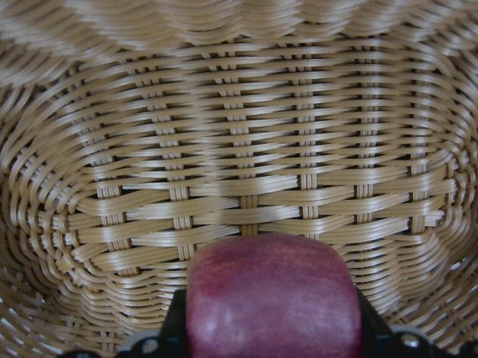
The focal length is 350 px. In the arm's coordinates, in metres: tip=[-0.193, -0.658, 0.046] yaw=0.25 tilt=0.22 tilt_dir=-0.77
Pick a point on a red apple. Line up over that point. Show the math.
Red apple: pixel (274, 294)
Going straight down, the gripper lands at: (255, 268)
Gap right in the picture: about -0.003 m
Gap up in the picture: about 0.028 m (measured parallel to the ground, though from here the point appears below the landing spot)
Picture right, in the arm's axes = (cos(yaw), sin(yaw)) = (cos(0.25), sin(0.25)) = (0.969, 0.247)
Picture up, in the arm's axes = (-sin(yaw), cos(yaw)) = (-0.247, 0.969)
Move = gap right * picture right + gap up * picture up = -0.003 * (0.969, 0.247) + 0.028 * (-0.247, 0.969) = (-0.010, 0.026) m
New position = tip + move = (-0.193, -0.658) + (-0.010, 0.026) = (-0.203, -0.632) m
Distance to move = sqrt((-0.010)^2 + 0.026^2) = 0.028 m
Lined up already (within 0.02 m)? 0.028 >= 0.02, so no
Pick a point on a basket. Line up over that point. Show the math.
Basket: pixel (169, 127)
Going straight down, the gripper lands at: (255, 268)
Gap right in the picture: about -0.038 m
Gap up in the picture: about 0.080 m
Picture right, in the arm's axes = (cos(yaw), sin(yaw)) = (cos(0.25), sin(0.25)) = (0.969, 0.247)
Picture up, in the arm's axes = (-sin(yaw), cos(yaw)) = (-0.247, 0.969)
Move = gap right * picture right + gap up * picture up = -0.038 * (0.969, 0.247) + 0.080 * (-0.247, 0.969) = (-0.057, 0.068) m
New position = tip + move = (-0.193, -0.658) + (-0.057, 0.068) = (-0.250, -0.590) m
Distance to move = sqrt((-0.057)^2 + 0.068^2) = 0.089 m
Lined up already (within 0.02 m)? 0.089 >= 0.02, so no
